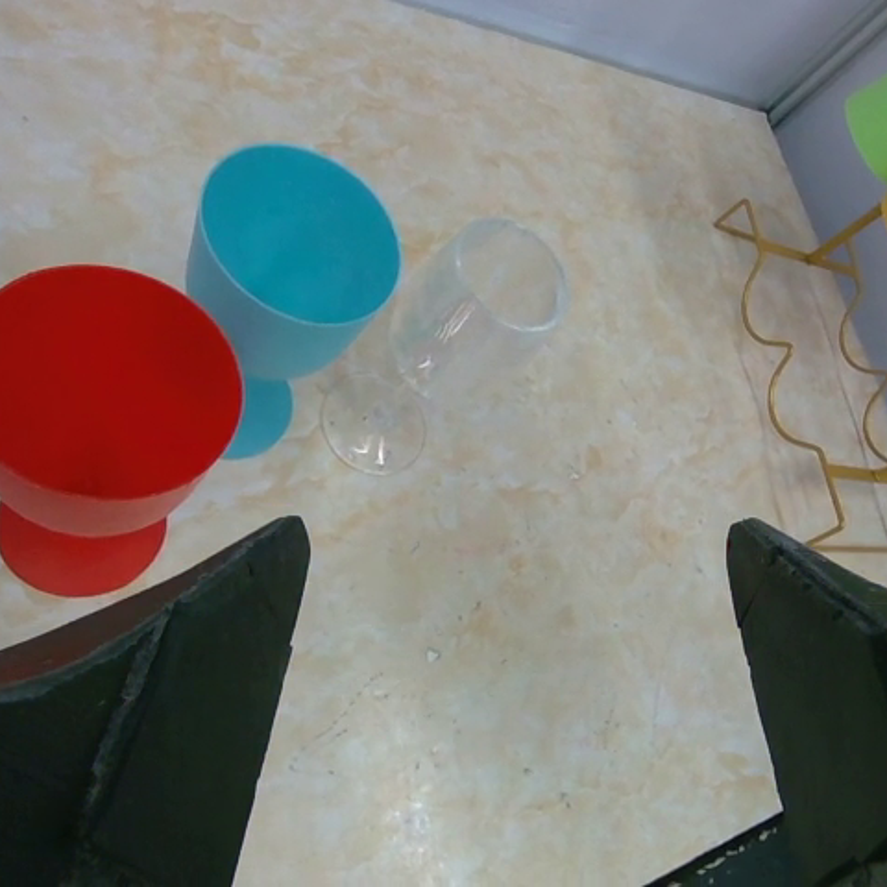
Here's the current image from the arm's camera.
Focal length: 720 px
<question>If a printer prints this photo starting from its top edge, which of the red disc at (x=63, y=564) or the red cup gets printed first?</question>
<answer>the red cup</answer>
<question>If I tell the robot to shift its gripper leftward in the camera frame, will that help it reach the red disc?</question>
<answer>yes</answer>
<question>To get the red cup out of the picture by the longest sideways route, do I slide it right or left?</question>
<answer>right</answer>
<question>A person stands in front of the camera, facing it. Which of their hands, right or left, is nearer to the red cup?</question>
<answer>right</answer>
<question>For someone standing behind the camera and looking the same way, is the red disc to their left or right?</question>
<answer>left</answer>
